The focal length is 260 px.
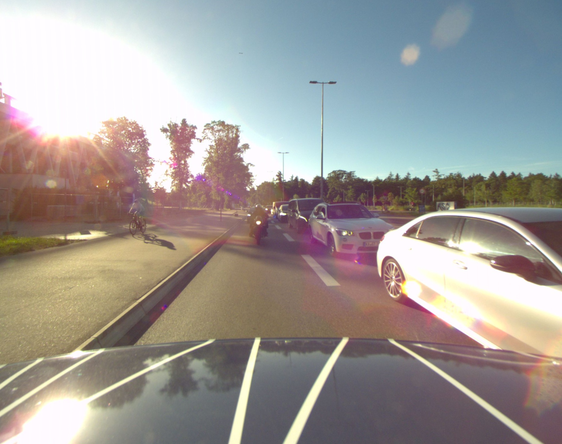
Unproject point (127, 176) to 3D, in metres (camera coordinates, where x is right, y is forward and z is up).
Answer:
(-30.39, 48.21, 8.85)

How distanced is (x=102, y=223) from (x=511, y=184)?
62.6 meters

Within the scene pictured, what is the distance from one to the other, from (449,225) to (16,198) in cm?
2982

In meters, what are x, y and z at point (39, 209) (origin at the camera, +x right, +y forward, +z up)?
(-19.74, 19.43, 0.99)

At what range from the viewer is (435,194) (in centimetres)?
4108

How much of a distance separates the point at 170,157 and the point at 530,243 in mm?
54720

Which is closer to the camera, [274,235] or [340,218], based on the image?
[340,218]

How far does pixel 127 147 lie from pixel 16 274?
51.3m

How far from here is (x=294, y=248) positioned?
9829 millimetres

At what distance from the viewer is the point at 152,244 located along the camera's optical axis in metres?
9.71

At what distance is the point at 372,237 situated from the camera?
6846 mm

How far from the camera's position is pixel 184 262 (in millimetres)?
6870

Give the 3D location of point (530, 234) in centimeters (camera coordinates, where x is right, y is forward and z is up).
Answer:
(224, 258, -10)

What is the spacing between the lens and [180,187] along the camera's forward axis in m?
52.2

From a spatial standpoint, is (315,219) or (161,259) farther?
(315,219)

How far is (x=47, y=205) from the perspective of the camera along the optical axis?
2005 cm

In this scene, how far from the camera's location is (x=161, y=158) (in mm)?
51941

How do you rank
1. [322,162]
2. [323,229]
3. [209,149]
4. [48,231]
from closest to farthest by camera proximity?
1. [323,229]
2. [48,231]
3. [322,162]
4. [209,149]

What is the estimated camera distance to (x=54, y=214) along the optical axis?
1939 centimetres

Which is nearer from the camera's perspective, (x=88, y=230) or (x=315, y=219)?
(x=315, y=219)

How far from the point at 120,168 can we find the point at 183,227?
3556cm

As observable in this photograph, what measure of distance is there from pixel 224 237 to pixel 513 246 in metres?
11.2

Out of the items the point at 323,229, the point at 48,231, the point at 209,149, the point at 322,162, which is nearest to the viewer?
the point at 323,229
